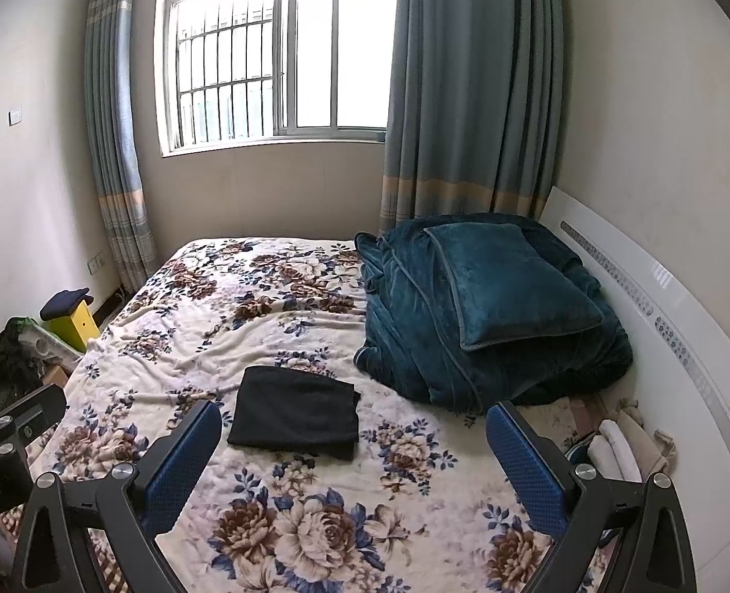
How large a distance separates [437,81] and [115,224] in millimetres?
2015

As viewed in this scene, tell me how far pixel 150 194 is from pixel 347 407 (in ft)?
5.936

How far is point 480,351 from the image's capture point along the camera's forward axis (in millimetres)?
716

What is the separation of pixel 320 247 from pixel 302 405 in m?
0.859

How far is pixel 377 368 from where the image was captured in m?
0.843

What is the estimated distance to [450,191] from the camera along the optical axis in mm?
1464

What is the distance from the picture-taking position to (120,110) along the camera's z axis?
1.135 metres

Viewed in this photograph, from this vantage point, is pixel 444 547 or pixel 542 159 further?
pixel 542 159

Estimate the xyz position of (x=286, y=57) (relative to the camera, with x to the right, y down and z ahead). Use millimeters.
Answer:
(-400, -1294, 1289)

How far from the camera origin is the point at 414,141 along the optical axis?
1.335 meters

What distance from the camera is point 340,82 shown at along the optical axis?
137.7cm

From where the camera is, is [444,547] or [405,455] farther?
[405,455]

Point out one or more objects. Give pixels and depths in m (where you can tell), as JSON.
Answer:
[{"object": "teal pillow", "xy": [505, 281], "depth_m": 0.789}, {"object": "cream floral blanket", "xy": [334, 524], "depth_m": 0.521}, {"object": "white headboard", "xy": [665, 333]}]

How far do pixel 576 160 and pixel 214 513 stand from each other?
184.5 cm

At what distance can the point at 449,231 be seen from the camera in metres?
1.133

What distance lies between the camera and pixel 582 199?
1.131 meters

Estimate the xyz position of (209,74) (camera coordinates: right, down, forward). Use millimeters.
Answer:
(-919, -1367, 1382)

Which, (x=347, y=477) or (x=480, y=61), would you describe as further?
(x=480, y=61)
